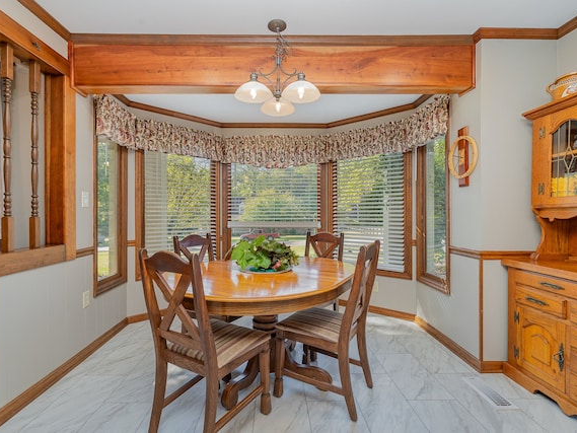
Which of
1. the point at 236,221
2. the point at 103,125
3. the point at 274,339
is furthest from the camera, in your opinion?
the point at 236,221

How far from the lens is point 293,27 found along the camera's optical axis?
226 centimetres

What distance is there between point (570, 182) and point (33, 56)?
3.56 m

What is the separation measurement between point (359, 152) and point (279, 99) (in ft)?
6.38

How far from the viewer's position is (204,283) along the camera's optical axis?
1858 millimetres

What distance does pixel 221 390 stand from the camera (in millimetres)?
2001

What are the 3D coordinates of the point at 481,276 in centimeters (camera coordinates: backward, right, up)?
(-237, 145, -45)

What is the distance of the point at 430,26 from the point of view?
2297mm

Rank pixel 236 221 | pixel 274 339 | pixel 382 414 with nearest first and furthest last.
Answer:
1. pixel 382 414
2. pixel 274 339
3. pixel 236 221

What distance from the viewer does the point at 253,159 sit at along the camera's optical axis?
158 inches

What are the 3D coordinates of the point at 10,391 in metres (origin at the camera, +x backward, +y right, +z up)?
(-1.78, -1.64, -1.03)

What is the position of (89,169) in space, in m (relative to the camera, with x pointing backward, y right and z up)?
(-2.61, -1.71, 0.40)

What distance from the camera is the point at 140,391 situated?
80.4 inches

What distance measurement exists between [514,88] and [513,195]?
0.80 m

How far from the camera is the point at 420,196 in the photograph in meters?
3.40

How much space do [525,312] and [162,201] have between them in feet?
11.6

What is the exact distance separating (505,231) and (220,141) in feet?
10.5

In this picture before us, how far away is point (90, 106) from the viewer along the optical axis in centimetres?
264

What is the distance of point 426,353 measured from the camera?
105 inches

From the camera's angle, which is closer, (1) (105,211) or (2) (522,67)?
(2) (522,67)

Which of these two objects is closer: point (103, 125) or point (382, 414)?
point (382, 414)

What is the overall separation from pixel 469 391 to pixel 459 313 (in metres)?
0.68
